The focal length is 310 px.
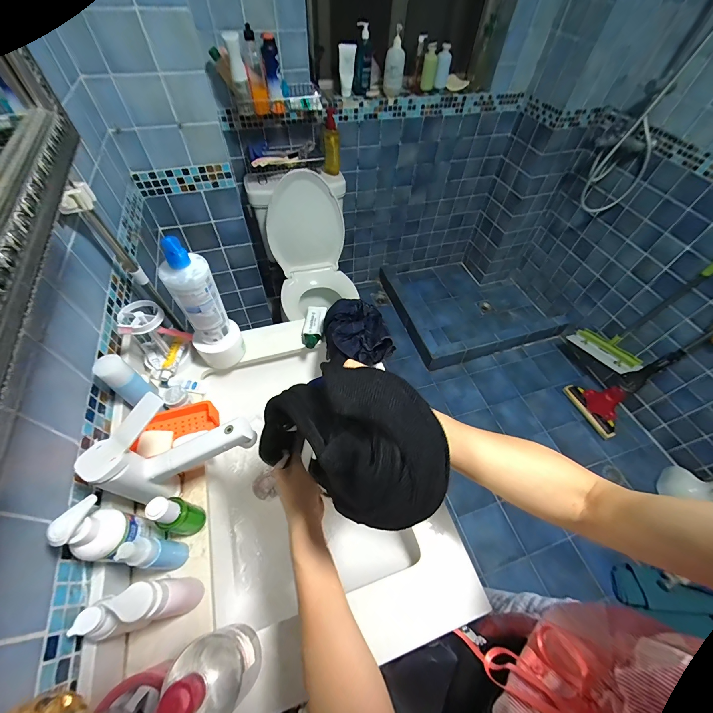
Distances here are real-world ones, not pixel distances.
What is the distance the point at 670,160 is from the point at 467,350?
1.080 meters

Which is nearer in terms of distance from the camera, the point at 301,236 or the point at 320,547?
the point at 320,547

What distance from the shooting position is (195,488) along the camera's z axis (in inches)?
19.45

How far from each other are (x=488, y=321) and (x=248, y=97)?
5.276 ft

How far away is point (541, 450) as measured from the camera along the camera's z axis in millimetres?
356

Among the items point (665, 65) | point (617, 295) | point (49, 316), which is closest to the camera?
point (49, 316)

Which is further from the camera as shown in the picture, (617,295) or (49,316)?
(617,295)

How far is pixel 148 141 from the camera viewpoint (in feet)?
2.640

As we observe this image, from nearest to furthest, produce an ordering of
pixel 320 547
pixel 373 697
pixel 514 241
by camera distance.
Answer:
pixel 373 697, pixel 320 547, pixel 514 241

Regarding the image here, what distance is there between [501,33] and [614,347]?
4.683 feet

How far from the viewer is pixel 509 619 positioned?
431 millimetres

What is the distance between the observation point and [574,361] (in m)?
1.736

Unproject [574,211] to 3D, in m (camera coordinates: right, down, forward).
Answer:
(1.109, -0.738, 1.567)

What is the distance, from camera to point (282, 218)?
1297 millimetres

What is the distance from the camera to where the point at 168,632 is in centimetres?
39.4

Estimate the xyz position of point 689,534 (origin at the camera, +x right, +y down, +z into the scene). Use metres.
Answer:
(0.246, 0.132, 0.228)

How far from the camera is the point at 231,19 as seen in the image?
968 mm

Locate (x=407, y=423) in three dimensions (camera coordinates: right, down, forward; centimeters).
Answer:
(4.5, 5.8, 26.8)

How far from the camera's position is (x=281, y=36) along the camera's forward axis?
1037mm

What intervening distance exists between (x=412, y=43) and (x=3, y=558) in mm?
1972

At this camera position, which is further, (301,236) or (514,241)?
(514,241)

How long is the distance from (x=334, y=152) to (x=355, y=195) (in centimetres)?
29.4

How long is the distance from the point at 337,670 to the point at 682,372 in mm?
1761
